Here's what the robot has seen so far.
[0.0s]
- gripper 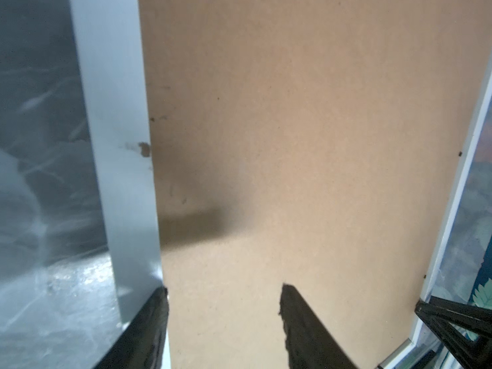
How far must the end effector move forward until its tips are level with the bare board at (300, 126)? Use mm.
52 mm along the approach axis.

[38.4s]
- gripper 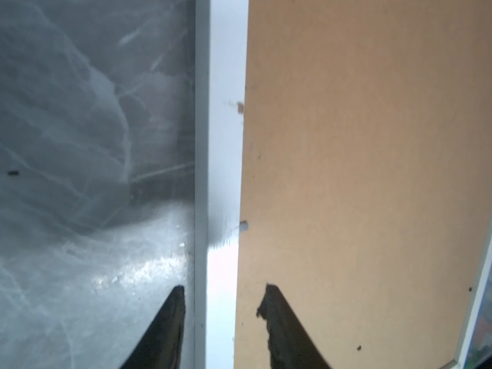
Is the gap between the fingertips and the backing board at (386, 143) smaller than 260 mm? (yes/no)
yes

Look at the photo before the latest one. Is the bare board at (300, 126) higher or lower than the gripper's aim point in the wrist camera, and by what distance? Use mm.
That's 56 mm up, gripper frame.

